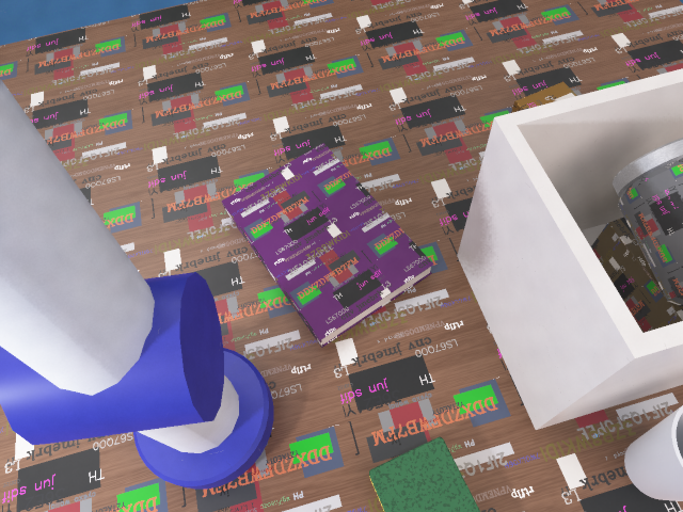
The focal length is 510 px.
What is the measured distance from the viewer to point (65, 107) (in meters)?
0.749

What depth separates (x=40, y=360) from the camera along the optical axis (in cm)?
25.9

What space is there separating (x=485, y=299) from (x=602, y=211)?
0.169 meters

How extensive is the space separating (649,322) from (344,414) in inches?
12.19

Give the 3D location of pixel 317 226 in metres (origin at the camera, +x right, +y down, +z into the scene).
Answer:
(-0.028, -0.034, 0.593)

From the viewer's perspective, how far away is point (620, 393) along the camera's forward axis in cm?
42.4

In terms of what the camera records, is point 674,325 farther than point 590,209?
No

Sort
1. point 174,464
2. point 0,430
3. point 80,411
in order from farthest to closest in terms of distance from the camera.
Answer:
1. point 0,430
2. point 174,464
3. point 80,411

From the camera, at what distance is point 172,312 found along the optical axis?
0.999ft

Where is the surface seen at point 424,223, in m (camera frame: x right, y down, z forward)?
(0.098, -0.039, 0.613)

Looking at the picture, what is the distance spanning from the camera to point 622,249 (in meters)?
0.498

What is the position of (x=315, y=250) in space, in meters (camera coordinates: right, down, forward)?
(-0.029, -0.007, 0.578)

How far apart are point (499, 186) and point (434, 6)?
508 mm

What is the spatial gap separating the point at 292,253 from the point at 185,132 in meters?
0.266

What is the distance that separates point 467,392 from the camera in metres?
0.513

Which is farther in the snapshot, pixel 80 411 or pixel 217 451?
pixel 217 451

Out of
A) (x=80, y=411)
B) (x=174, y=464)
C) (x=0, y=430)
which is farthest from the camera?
(x=0, y=430)

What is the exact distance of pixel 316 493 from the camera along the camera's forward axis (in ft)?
1.566

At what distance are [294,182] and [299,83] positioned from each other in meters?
0.197

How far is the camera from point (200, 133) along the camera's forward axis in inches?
27.82

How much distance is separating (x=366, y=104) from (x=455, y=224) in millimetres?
226

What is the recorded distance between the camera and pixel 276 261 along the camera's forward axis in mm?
574
